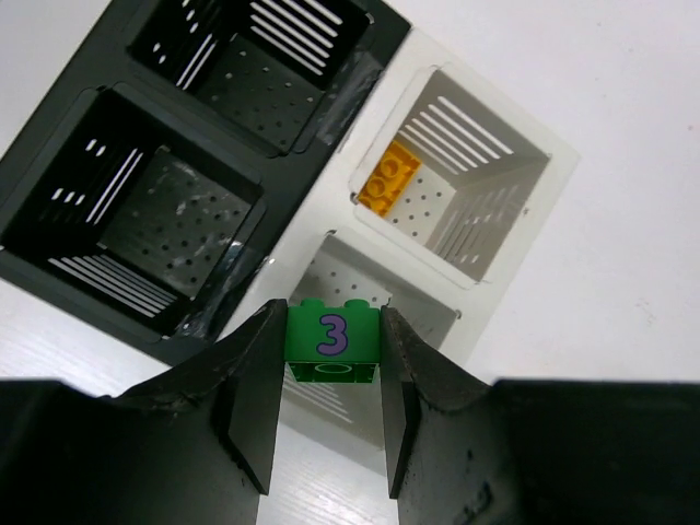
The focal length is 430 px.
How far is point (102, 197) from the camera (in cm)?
23.4
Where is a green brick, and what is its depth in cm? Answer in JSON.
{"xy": [331, 347], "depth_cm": 14.3}
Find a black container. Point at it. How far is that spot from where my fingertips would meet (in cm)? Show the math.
Where the fingertips would meet: pixel (332, 314), depth ≈ 14.9 cm
Black container: pixel (166, 161), depth ≈ 27.3 cm
Ahead = object depth - fingertip depth = 27.3 - 14.9 = 12.4 cm
Right of the fingertips ≈ -11.1 cm
Down from the fingertips ≈ -8.4 cm
Distance = √(ahead² + right² + down²) = √(12.4² + (-11.1)² + (-8.4)²) = 18.6 cm
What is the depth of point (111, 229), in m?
0.267
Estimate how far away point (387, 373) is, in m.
0.109
